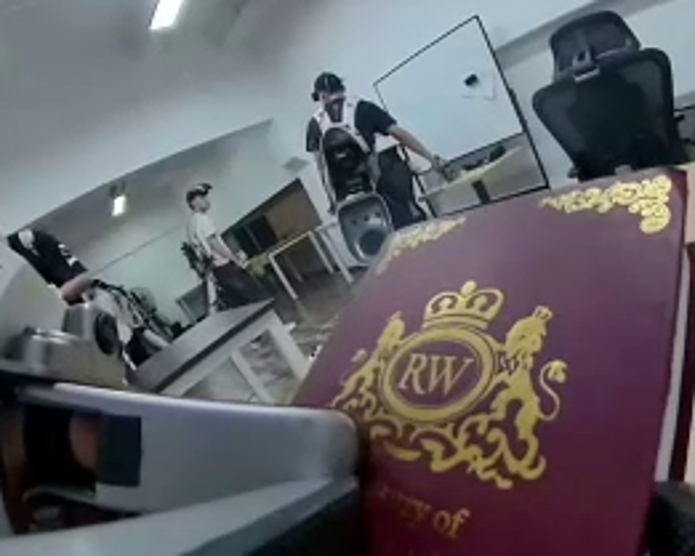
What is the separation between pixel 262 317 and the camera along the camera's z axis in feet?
4.637

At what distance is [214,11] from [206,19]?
0.460 ft

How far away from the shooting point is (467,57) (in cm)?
258.4

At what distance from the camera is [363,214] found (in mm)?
2444

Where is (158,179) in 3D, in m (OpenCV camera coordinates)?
(-2.865, -1.429, 6.186)

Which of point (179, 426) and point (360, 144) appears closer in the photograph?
point (179, 426)

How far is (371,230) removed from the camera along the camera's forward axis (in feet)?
8.102

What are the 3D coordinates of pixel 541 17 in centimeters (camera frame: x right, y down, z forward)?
(114.9, -178.0, 218.7)

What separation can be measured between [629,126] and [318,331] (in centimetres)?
303.6

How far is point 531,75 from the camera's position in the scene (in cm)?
250.3

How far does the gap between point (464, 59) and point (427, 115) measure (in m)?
0.584

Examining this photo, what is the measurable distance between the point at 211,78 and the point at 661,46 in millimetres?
4357

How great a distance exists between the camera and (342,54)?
3671 millimetres

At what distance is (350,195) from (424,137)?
1.199 m

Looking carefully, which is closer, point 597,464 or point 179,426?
point 597,464

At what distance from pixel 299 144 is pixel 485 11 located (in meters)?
2.793

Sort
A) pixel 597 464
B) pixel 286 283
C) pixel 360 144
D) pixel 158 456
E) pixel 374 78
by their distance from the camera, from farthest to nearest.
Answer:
pixel 286 283, pixel 374 78, pixel 360 144, pixel 158 456, pixel 597 464

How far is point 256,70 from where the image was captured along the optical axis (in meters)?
4.669

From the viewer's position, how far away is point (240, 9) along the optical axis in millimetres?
3858

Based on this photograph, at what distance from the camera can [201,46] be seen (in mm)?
4347

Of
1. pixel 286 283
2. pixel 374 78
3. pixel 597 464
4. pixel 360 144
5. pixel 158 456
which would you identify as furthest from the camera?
pixel 286 283

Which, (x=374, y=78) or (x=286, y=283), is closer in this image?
(x=374, y=78)

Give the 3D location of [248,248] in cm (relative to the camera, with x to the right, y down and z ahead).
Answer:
(-141.8, -41.5, 607.5)
